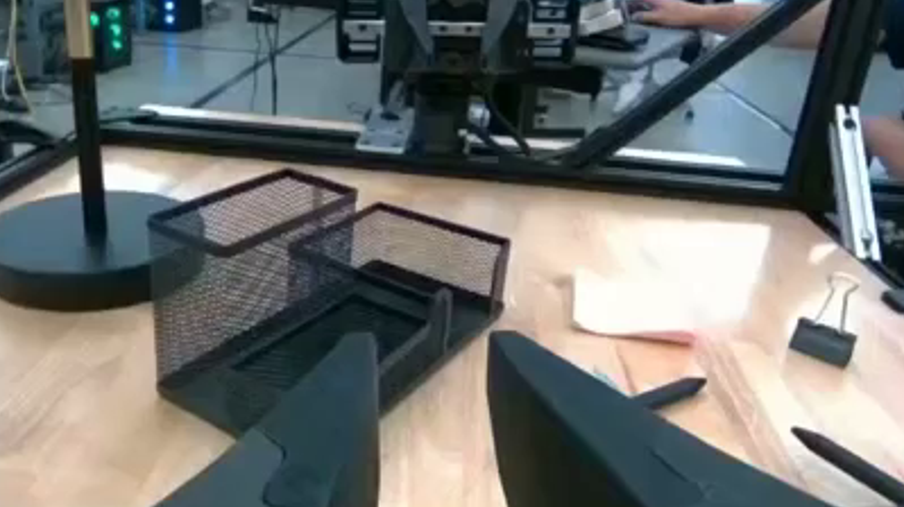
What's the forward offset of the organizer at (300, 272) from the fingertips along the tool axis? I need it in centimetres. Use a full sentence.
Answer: The gripper's remaining advance to be level with the organizer at (300, 272) is 28.8 centimetres.
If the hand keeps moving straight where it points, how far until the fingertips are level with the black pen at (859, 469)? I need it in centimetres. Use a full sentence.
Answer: The along-axis distance from the fingertips to the black pen at (859, 469) works out to 18.1 centimetres.
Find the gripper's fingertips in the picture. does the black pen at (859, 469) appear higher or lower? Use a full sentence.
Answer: The black pen at (859, 469) is lower in the picture.
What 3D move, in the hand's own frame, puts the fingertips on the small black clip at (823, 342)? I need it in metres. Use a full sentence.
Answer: It's 0.276 metres to the right, 0.166 metres down and 0.303 metres forward.
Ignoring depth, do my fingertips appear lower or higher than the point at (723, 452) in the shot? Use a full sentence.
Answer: In the shot, the fingertips appear higher than the point at (723, 452).
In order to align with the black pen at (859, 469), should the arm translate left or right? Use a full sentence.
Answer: To grasp the black pen at (859, 469), the jaws have to slide right.
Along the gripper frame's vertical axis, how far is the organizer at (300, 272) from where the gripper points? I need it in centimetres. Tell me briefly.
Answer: You'd move 11.2 centimetres down.
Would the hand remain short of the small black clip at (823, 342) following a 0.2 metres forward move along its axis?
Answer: Yes
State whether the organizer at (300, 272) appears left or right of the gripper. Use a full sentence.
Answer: To center on the organizer at (300, 272), the arm must translate left.
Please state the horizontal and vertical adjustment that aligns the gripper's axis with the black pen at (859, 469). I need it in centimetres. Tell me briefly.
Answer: Shift 22.0 centimetres to the right and 16.4 centimetres down.
